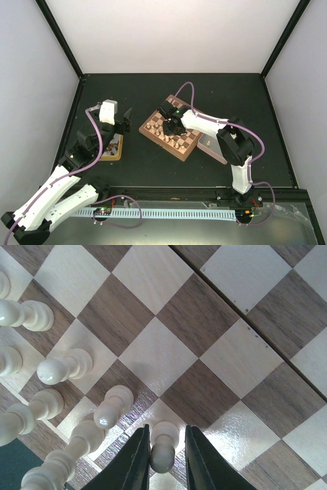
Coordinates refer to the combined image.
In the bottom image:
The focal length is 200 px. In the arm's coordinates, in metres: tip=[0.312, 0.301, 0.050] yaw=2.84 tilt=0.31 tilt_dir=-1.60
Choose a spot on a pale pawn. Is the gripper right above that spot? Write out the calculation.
Pale pawn: pixel (164, 448)
Spot straight below the gripper: (167, 437)
Gap right in the picture: about -0.001 m
Gap up in the picture: about -0.001 m
Picture right, in the arm's axes = (cos(yaw), sin(yaw)) = (cos(2.84), sin(2.84)) = (-0.955, 0.297)
Picture up, in the arm's axes = (-sin(yaw), cos(yaw)) = (-0.297, -0.955)
Move = gap right * picture right + gap up * picture up = -0.001 * (-0.955, 0.297) + (-0.001) * (-0.297, -0.955) = (0.001, 0.001) m
Goal = tip + move = (0.312, 0.301) + (0.001, 0.001) = (0.313, 0.302) m
Length of the move = sqrt(0.001^2 + 0.001^2) = 0.001 m
Lined up (within 0.02 m)? 0.001 < 0.02, so yes
